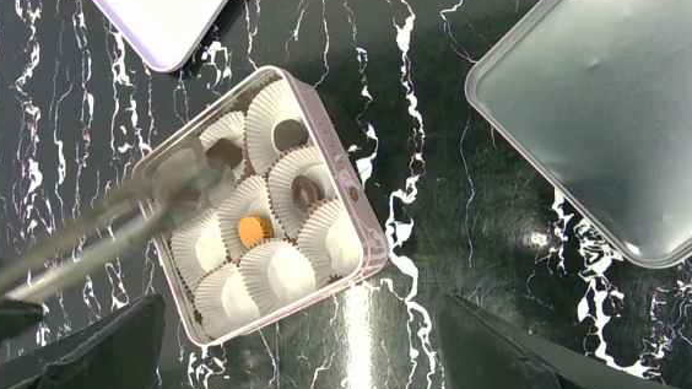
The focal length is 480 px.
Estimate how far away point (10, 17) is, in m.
0.621
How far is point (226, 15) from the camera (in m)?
0.462
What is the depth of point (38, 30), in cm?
59.4
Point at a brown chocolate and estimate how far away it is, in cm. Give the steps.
Location: (306, 192)
Opposite edges: (292, 182), (313, 203)
Size in the image = √((313 - 292)² + (203 - 182)²) = 30 px
True size ≈ 2.6 cm
Depth = focal length · true size / size in the image = 480 · 2.6 / 30 = 41.6 cm
